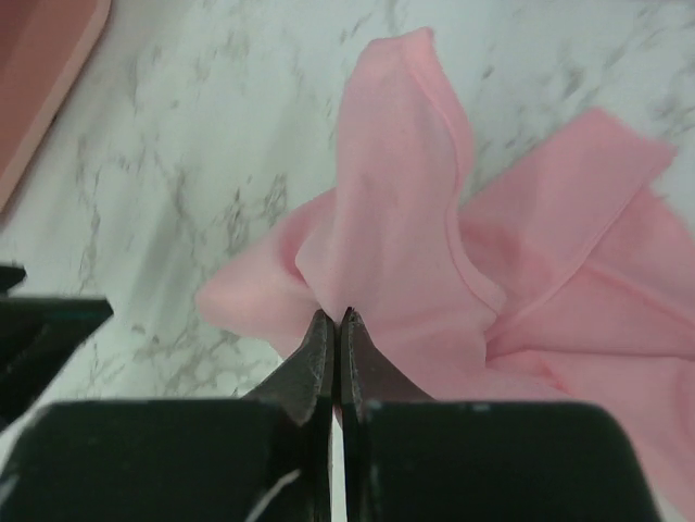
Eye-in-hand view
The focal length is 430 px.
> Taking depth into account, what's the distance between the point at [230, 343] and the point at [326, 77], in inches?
10.2 in.
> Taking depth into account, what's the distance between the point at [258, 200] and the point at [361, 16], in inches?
8.0 in.
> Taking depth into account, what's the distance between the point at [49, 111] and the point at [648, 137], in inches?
22.1 in.
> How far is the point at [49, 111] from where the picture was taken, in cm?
44.1 cm.
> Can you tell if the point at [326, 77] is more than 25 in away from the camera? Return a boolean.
False
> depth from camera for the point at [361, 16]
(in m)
0.405 m.
